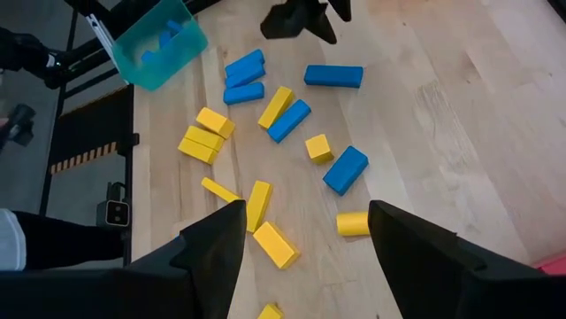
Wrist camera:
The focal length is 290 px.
(1) A robot computes the horizontal offset from the blue block seen at (350, 164) to the short yellow block seen at (213, 120) in image pixels, with x increasing rightward. Is that offset negative or positive?
Solution: negative
(2) Suppose the short yellow block seen at (213, 120) and the blue block seen at (350, 164) switched positions. On which side of the short yellow block seen at (213, 120) would the blue block seen at (350, 164) then be, right or left?
Solution: left
